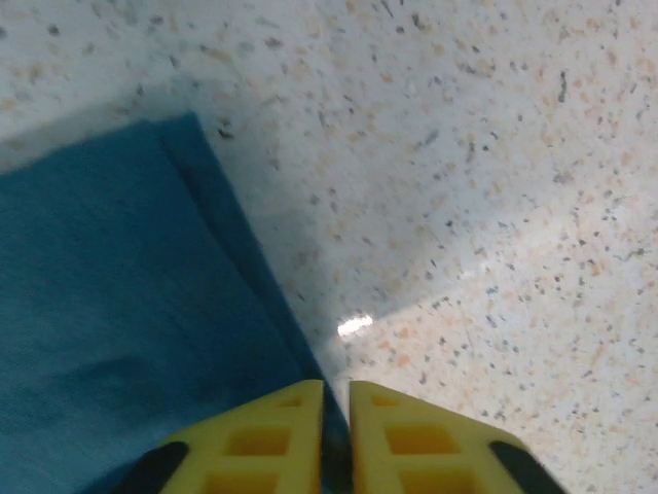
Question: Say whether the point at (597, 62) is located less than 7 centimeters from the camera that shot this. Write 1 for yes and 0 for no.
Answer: 0

